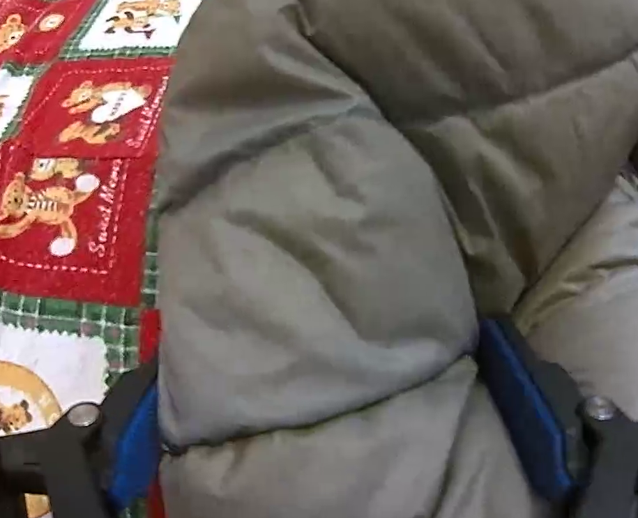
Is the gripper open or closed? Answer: The gripper is open, with its two jaws spread wide apart.
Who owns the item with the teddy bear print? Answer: Can't tell from the photo.
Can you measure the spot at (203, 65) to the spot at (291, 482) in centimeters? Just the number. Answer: 9.1
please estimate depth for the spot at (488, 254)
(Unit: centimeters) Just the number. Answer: 9.8
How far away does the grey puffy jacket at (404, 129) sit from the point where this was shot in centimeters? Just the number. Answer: 9.4
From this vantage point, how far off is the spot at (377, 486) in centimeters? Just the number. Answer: 7.0
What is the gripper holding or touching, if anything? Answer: Grey quilted, puffy fabric between its jaws.
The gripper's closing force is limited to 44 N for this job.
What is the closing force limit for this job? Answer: The closing force limit is 44 N.
